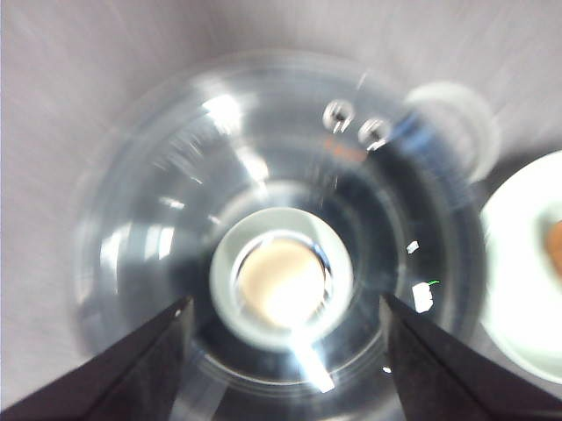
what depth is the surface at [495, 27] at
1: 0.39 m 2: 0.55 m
1
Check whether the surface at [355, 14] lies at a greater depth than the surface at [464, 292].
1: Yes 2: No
1
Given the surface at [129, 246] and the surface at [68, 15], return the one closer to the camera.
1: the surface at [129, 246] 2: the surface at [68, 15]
1
